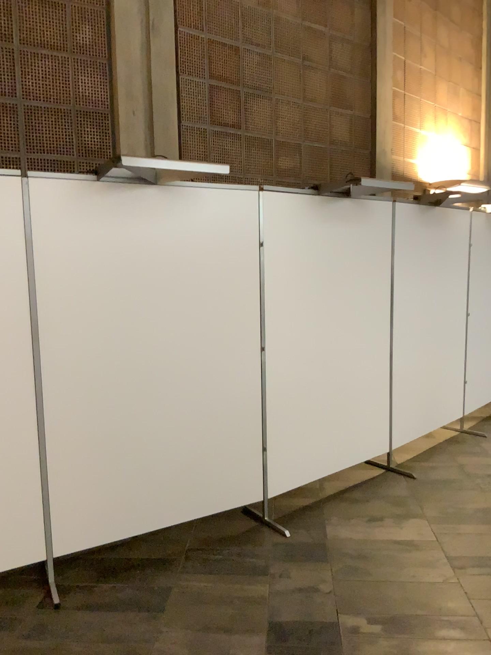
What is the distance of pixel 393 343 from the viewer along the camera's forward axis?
3.97m

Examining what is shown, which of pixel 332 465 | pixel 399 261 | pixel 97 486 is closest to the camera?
pixel 97 486

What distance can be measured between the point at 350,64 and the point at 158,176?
193 cm

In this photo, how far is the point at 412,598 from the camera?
249cm

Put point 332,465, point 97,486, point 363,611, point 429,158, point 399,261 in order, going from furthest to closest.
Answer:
point 429,158 > point 399,261 > point 332,465 > point 97,486 > point 363,611

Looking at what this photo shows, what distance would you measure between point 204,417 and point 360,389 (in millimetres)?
1265

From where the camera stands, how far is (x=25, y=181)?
244 cm

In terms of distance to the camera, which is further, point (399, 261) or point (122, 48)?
point (399, 261)

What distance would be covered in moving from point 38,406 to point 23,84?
60.4 inches

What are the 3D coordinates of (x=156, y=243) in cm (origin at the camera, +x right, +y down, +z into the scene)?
(-46, -42, 277)

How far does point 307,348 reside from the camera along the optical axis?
338 cm

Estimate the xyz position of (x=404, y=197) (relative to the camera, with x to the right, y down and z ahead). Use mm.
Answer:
(1119, -913, 3893)

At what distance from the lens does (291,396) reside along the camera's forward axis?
334 cm

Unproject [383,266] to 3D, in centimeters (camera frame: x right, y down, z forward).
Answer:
(96, -42, 384)

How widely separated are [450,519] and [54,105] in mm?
3135

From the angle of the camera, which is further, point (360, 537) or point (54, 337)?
point (360, 537)

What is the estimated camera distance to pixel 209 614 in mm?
2400

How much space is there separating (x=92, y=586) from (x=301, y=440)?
4.76 ft

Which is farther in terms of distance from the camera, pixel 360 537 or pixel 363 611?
pixel 360 537

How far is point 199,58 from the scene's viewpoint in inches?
123

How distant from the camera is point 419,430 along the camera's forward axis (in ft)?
14.2

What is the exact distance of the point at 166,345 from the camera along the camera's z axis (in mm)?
2857

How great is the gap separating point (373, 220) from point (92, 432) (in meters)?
2.29
